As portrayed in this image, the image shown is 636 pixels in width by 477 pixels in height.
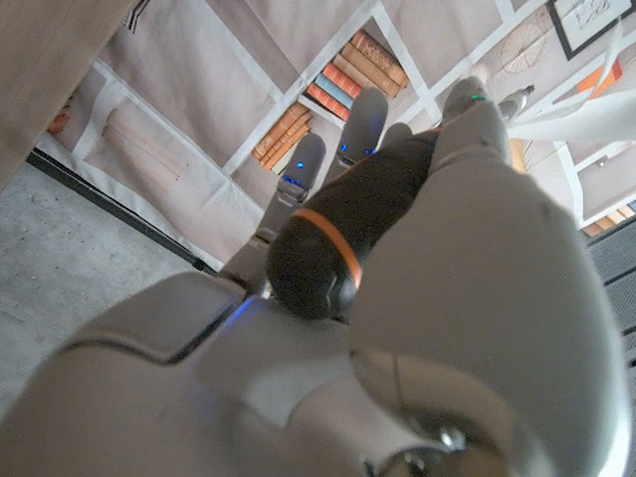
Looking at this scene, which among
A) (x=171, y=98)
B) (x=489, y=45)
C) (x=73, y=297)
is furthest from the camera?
(x=73, y=297)

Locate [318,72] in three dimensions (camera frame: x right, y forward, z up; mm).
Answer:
(4, 487, 247)

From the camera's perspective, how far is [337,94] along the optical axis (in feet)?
1.648

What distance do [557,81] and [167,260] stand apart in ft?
2.782

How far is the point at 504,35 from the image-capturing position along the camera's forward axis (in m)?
0.437

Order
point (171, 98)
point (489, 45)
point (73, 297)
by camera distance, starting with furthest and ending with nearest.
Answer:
point (73, 297) > point (171, 98) > point (489, 45)

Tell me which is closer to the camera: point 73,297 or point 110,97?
point 110,97

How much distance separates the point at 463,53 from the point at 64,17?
51.5 cm

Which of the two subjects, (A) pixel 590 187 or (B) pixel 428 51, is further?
(A) pixel 590 187

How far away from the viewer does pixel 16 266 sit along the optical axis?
0.564m

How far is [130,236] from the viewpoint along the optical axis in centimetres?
69.2

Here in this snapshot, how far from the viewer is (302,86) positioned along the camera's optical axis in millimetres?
500

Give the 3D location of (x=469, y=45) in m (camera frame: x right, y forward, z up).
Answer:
(0.240, 0.449, 0.279)

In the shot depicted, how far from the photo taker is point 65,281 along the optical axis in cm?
60.9

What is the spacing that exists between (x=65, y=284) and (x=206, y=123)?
391mm

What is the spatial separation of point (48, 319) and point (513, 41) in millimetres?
880

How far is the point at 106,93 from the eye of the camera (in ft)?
1.718

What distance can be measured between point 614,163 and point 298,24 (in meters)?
0.630

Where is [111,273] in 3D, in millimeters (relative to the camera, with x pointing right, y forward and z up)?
(-438, 684, -72)

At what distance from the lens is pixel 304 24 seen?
17.94 inches

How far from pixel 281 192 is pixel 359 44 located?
0.416 m

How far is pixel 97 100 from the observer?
20.87 inches

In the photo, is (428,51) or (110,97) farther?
(110,97)
